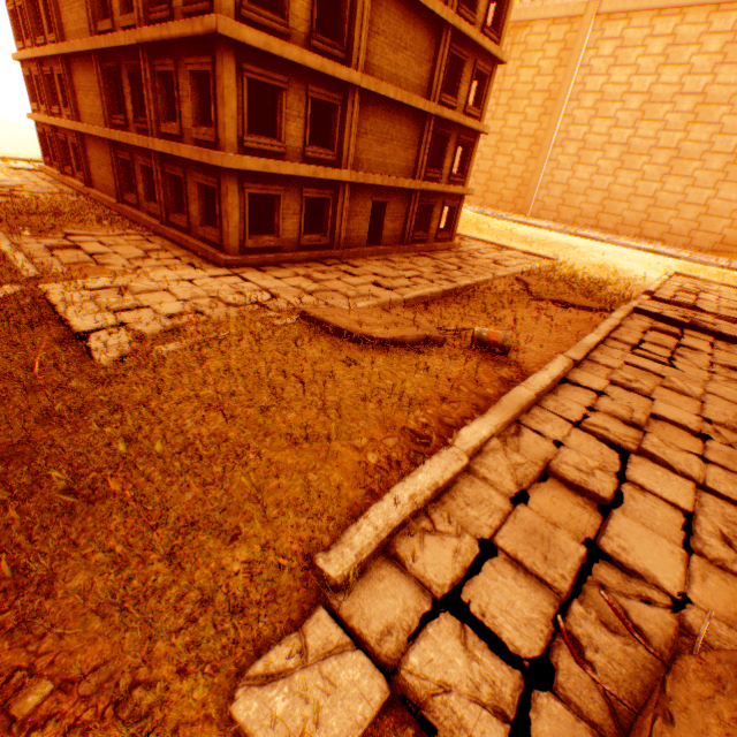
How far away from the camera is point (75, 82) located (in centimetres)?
1833

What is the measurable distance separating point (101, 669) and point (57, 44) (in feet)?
87.9

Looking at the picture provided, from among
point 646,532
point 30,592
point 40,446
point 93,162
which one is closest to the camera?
point 30,592

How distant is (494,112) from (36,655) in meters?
52.7

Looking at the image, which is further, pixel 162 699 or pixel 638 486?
pixel 638 486

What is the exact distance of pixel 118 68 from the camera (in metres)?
14.6

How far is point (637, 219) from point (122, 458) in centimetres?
4566

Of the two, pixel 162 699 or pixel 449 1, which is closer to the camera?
pixel 162 699

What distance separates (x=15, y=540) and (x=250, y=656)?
10.1 feet

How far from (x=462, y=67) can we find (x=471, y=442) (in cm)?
1964

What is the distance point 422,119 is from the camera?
55.2ft

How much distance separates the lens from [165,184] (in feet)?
47.9

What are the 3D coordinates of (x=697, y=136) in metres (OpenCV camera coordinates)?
(28.34, -20.00, 31.77)

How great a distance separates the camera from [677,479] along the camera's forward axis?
5.33 meters

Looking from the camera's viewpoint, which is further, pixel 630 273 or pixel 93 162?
pixel 630 273

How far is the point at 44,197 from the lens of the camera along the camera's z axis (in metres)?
18.6

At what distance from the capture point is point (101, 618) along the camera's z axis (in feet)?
10.1

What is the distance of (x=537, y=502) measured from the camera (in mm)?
4547

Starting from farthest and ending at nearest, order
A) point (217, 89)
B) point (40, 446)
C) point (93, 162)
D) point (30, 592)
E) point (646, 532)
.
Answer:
point (93, 162) > point (217, 89) > point (40, 446) > point (646, 532) > point (30, 592)

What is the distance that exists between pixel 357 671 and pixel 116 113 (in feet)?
71.8

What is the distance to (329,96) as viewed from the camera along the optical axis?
12.9m

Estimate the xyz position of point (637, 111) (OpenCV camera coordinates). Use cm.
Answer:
(2472, -2366, 3388)

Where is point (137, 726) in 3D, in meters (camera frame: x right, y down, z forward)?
(-1.57, 2.42, 2.50)
